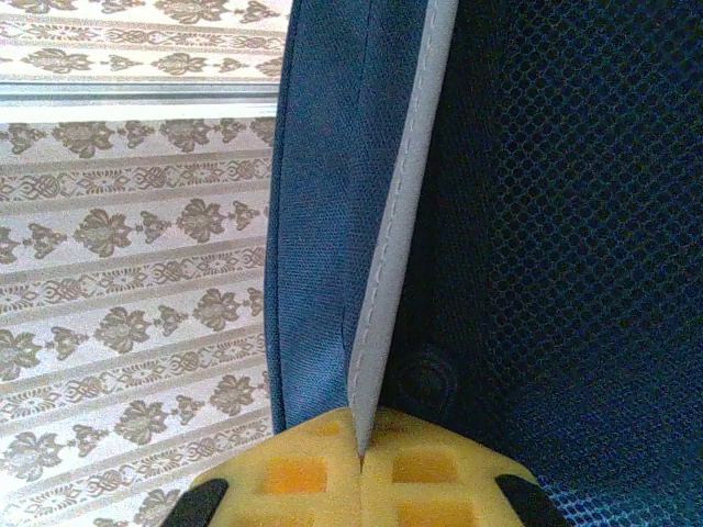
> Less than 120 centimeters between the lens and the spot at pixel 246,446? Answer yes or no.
Yes
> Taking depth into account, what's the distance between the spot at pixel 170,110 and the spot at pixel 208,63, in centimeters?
10.3 centimeters
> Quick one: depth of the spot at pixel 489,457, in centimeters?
6.8 centimeters
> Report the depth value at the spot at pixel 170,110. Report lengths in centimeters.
62.2 centimeters
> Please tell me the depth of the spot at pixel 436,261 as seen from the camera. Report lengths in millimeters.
101 millimeters
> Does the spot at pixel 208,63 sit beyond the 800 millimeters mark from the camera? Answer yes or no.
No
